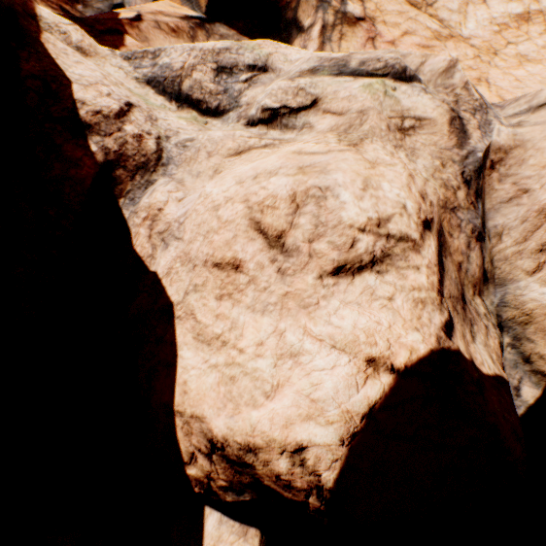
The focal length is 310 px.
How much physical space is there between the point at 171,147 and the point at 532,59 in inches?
527

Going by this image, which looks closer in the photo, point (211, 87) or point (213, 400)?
point (213, 400)

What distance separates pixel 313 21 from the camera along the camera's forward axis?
433 inches

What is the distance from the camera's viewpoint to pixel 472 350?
8.44ft

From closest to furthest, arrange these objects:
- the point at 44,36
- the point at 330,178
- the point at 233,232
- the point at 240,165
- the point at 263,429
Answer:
the point at 263,429 < the point at 330,178 < the point at 233,232 < the point at 240,165 < the point at 44,36

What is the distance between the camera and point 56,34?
194 inches

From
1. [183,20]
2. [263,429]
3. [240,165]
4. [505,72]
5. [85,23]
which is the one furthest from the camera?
[505,72]

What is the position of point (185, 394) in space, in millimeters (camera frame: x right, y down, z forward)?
(-762, 1061, 2677)

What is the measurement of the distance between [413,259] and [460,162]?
188 centimetres

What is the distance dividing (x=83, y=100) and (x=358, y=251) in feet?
13.6

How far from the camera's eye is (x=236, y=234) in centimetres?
277

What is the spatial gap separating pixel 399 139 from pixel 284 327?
2642 mm

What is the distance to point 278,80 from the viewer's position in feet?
16.1

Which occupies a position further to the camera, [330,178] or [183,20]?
[183,20]

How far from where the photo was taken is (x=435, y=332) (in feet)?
6.89

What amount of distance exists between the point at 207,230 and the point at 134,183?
1924mm

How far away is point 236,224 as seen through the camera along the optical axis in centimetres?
279

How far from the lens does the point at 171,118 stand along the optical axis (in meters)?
5.00

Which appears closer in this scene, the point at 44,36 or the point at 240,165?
the point at 240,165

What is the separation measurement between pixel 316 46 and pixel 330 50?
0.58 m

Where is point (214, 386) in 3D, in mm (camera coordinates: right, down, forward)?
(-478, 925, 2512)

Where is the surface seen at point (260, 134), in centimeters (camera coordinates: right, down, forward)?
(-17, -192, 440)

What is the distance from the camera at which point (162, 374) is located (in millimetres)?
2959
